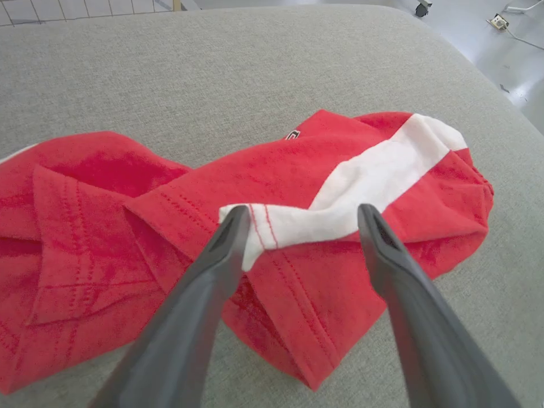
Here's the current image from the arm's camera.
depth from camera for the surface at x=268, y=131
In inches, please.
It's about 8.3 inches away.
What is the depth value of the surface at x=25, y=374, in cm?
About 11.5 centimetres from the camera.
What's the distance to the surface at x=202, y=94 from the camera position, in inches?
8.3 inches or so.
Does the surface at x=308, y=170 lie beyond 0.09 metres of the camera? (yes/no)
yes
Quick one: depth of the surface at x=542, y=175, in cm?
Estimated at 31.7 centimetres.
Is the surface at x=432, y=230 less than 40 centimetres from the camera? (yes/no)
yes
